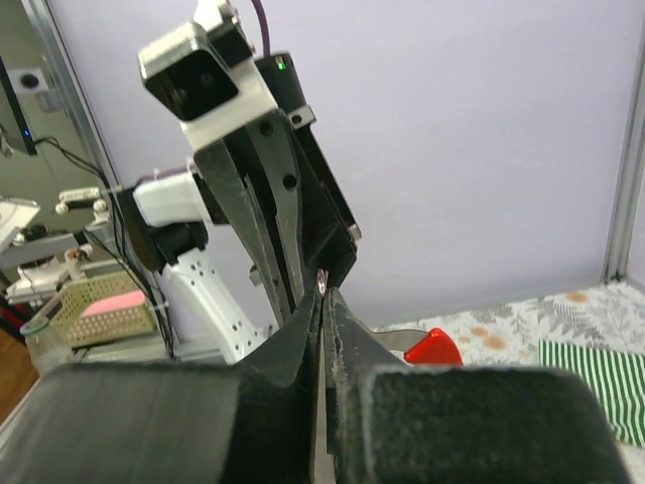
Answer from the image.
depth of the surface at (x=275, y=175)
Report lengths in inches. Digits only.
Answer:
8.4
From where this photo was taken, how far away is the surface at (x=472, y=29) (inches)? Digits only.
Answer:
26.8
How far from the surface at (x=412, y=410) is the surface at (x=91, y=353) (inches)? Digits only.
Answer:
42.3
